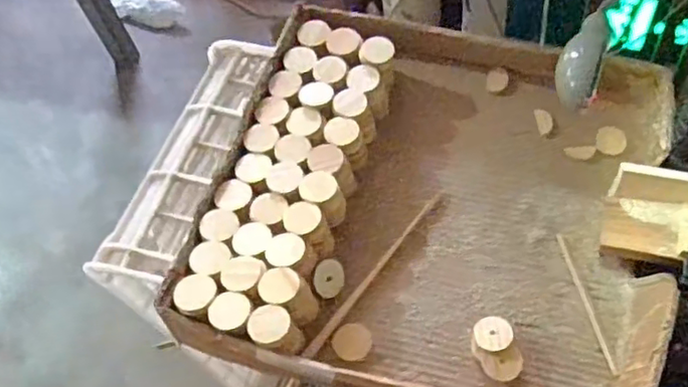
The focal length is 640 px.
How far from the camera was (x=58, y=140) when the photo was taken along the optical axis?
164.5 cm

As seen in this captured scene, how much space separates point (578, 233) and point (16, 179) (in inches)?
54.87

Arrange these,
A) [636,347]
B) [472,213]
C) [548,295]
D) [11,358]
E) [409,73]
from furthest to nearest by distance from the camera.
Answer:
[11,358]
[409,73]
[472,213]
[548,295]
[636,347]

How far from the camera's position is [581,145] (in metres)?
0.655

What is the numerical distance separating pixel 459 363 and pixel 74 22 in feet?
5.172

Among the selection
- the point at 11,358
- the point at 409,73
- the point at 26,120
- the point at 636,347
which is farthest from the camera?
the point at 26,120

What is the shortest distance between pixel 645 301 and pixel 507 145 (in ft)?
0.750

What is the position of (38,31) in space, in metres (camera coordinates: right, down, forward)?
(-0.758, -0.401, 1.800)

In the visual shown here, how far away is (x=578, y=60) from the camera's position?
47.7 centimetres

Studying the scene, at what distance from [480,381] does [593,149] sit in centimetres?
28.0

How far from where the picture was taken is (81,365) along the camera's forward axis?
115.6 centimetres

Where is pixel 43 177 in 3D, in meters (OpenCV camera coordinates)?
(-0.682, -0.029, 1.604)

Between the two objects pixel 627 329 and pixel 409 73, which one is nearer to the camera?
pixel 627 329

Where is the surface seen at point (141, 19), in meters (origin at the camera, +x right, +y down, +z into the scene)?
(-0.501, -0.434, 1.768)

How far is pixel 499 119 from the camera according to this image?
0.697 metres

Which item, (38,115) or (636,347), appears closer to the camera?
(636,347)

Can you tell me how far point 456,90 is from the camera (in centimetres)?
71.2

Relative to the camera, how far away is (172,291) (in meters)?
0.571

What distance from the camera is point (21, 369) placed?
1266 mm

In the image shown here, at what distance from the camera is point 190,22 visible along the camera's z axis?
1776 millimetres

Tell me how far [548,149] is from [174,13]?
1336 millimetres

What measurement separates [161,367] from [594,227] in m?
0.824

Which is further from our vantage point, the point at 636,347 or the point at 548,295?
the point at 548,295
